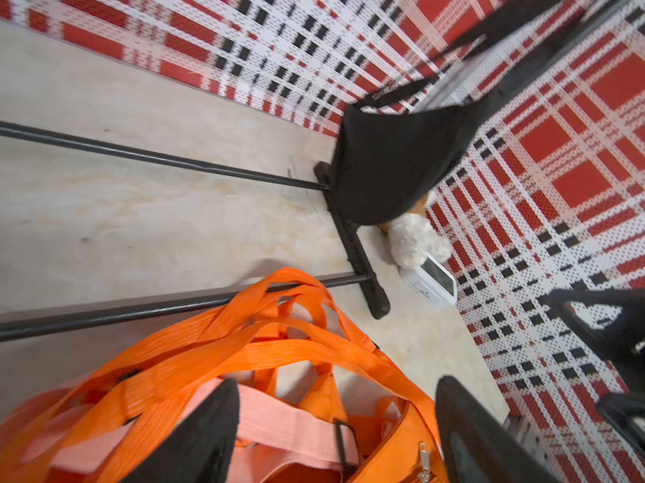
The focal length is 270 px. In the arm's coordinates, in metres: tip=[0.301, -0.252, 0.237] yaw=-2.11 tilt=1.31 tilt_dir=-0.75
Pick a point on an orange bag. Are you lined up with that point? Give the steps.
Orange bag: at (76, 435)
Where the gripper would land if lowered vertically: (170, 465)
Offset right in the image ~ -0.068 m
Offset up in the image ~ 0.003 m
Image right, in the arm's axes = (cos(yaw), sin(yaw)) = (cos(-2.11), sin(-2.11)) = (-0.513, -0.858)
Image up, in the arm's axes = (-sin(yaw), cos(yaw)) = (0.858, -0.513)
Move = offset right * image right + offset up * image up = -0.068 * (-0.513, -0.858) + 0.003 * (0.858, -0.513) = (0.037, 0.057) m
New position = tip + move = (0.301, -0.252) + (0.037, 0.057) = (0.338, -0.195) m
Distance to move = sqrt(0.037**2 + 0.057**2) = 0.068 m
Lined up (within 0.02 m)? 0.068 >= 0.02, so no
